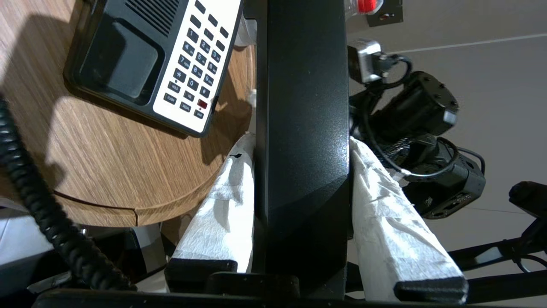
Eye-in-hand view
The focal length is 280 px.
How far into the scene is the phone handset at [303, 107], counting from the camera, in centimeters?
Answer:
9.5cm
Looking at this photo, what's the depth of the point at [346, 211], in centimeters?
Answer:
9.4cm
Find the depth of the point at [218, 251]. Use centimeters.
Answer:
6.6cm
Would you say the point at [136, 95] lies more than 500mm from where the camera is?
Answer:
no
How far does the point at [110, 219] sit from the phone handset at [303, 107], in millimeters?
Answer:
245mm
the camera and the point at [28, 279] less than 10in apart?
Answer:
no
